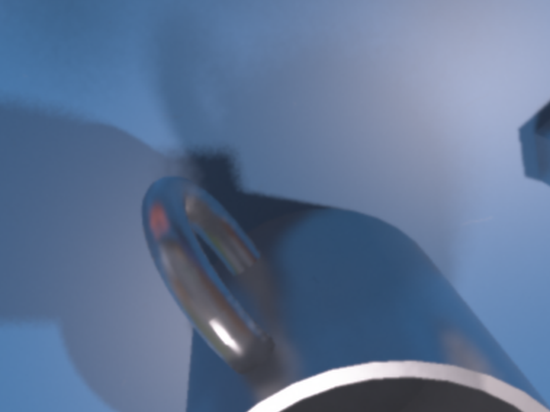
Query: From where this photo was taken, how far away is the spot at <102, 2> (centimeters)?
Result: 19.8 cm.
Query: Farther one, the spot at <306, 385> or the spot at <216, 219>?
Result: The spot at <216, 219>.
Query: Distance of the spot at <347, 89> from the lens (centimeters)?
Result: 21.0 cm.
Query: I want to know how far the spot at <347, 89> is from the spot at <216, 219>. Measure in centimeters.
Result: 5.6 cm.
